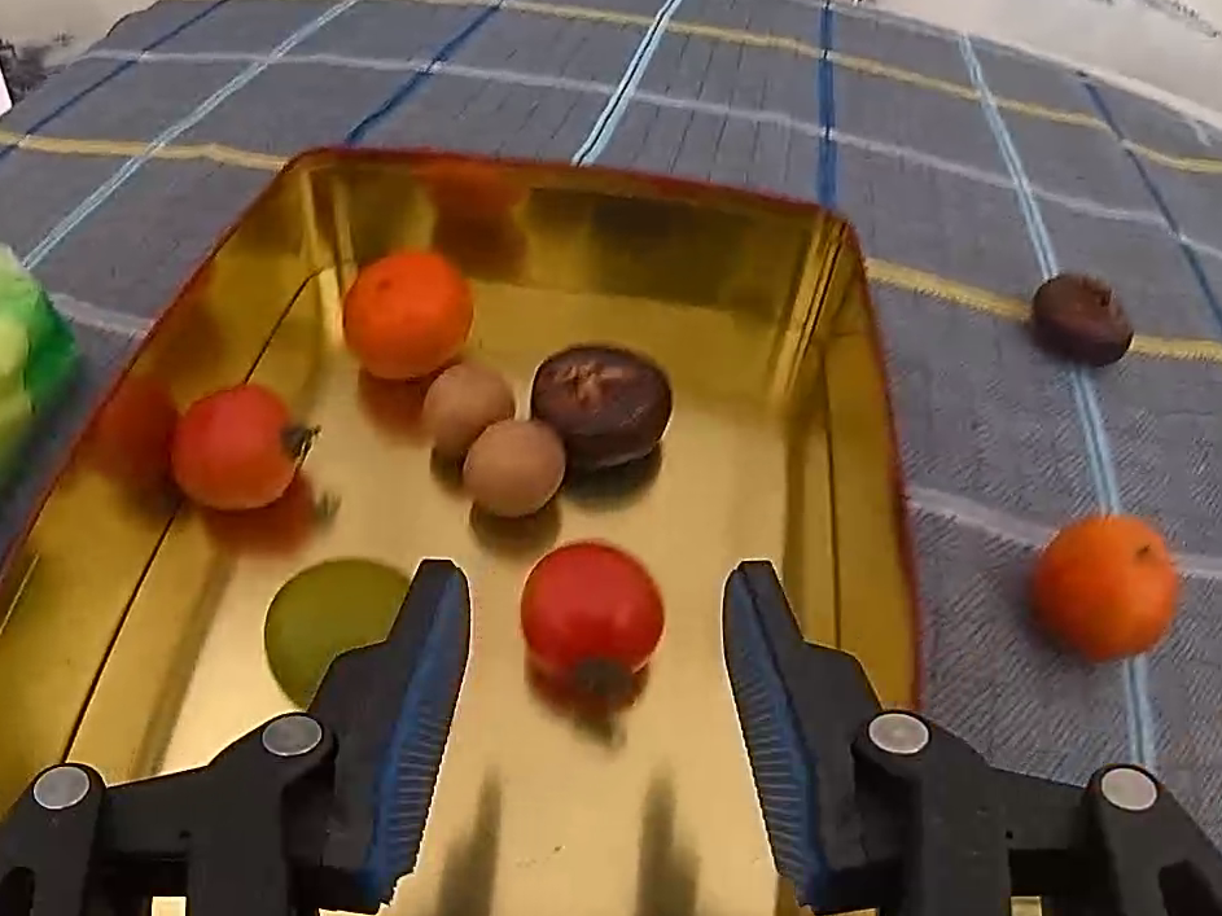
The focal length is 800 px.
At what distance from the camera does the red tomato appear? Roughly is fine. Say it as you would aloud. Sixteen centimetres
Teleop here, how wide is the red tomato so I can set the jaws? Roughly is fine. Say it as you would aloud. Three centimetres
How wide is the dark brown fruit at (601, 407) from the gripper's point of view? Roughly is fine. Say it as you would aloud. Three centimetres
How much distance lies between the gold tin at (712, 226) and the dark brown fruit at (601, 407), point to point? Roughly is fine. Say it as you would aloud. Seven centimetres
Compute the norm of the vector from the green fruit at (329, 627) to the red tomato at (591, 617). Roughly is fine. Say it as you would aloud. Five centimetres
Which one is closer up, the gold tin or the dark brown fruit at (601, 407)? The dark brown fruit
